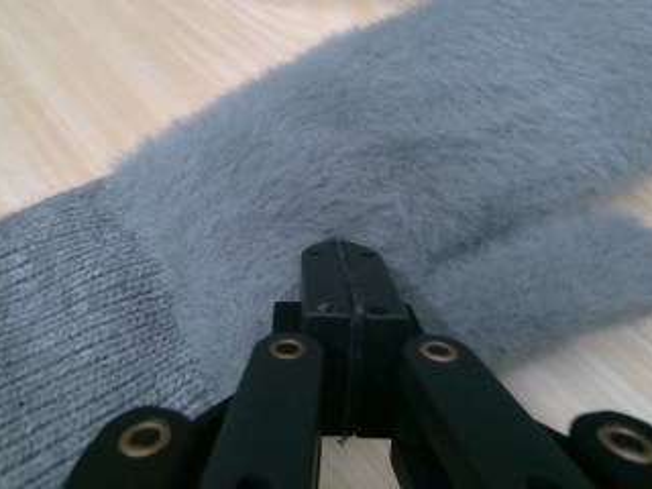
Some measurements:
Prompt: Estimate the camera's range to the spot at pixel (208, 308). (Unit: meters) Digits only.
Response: 0.109

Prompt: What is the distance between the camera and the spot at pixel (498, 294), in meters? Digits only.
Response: 0.104

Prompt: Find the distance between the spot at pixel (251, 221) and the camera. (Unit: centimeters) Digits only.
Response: 12.0

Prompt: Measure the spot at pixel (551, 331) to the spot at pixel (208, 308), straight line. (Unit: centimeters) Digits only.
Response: 8.0

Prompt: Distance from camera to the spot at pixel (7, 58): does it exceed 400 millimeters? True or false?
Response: false

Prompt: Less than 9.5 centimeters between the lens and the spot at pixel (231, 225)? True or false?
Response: false

